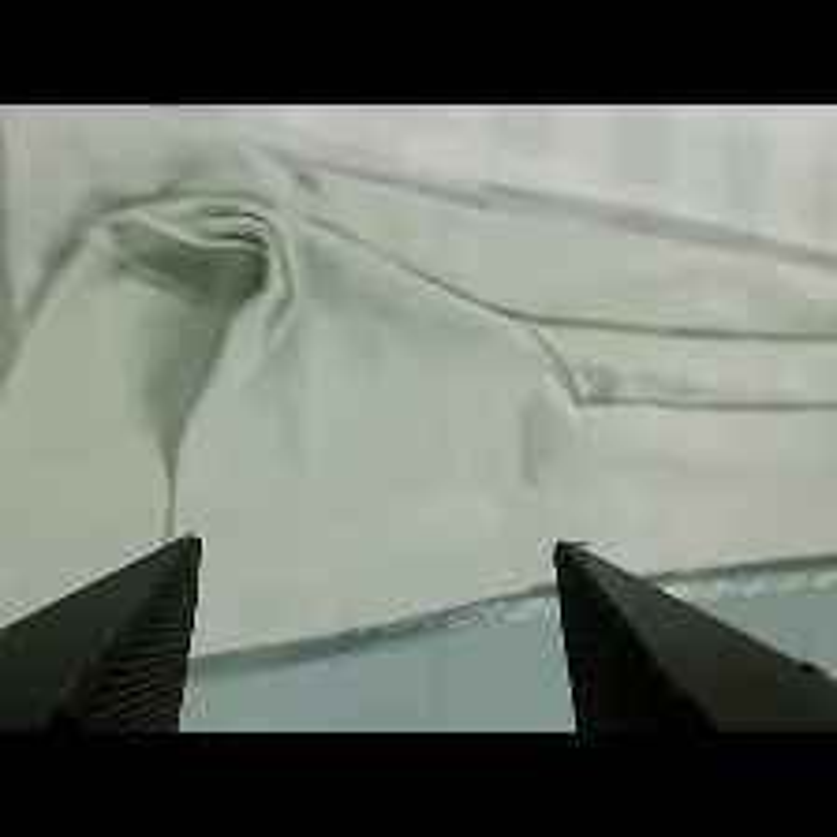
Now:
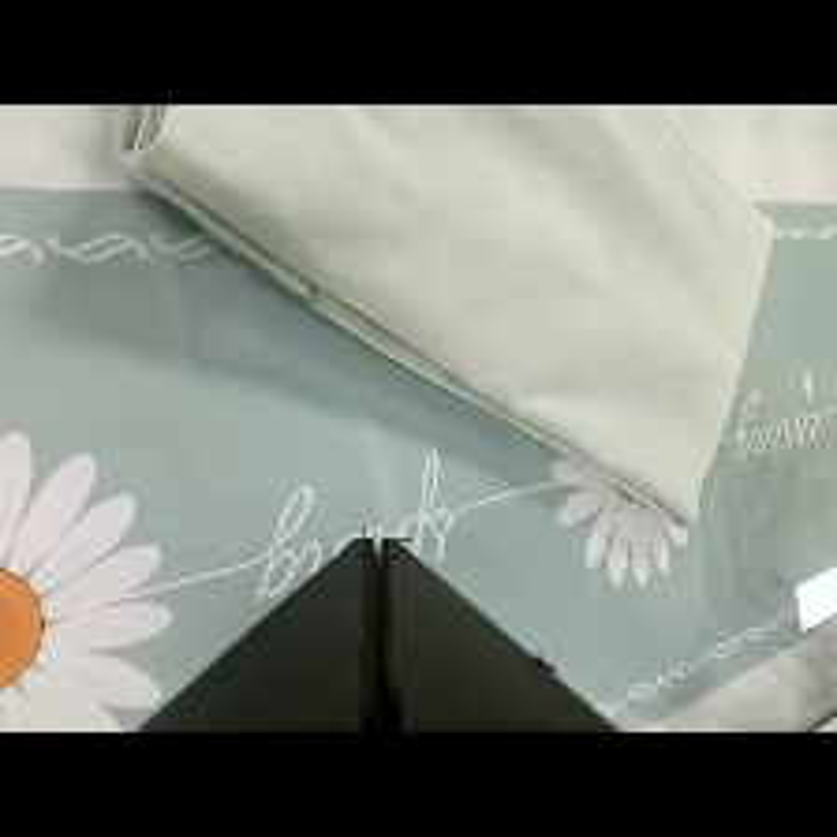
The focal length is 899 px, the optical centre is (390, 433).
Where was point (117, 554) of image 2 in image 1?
out of view
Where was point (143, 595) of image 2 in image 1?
out of view
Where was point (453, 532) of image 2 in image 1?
out of view
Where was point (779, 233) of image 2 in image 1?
out of view
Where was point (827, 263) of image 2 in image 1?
out of view
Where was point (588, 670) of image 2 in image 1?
out of view
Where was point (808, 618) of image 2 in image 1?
out of view
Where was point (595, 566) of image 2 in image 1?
out of view
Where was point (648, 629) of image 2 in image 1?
out of view
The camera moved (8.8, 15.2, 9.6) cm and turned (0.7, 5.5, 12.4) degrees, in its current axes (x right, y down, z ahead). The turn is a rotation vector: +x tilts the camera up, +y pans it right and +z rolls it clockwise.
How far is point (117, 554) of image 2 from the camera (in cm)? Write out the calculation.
In image 1: out of view, so can't triangulate
Estimated depth: about 29.2 cm
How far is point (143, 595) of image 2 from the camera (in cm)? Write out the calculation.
In image 1: out of view, so can't triangulate
Estimated depth: about 29.6 cm
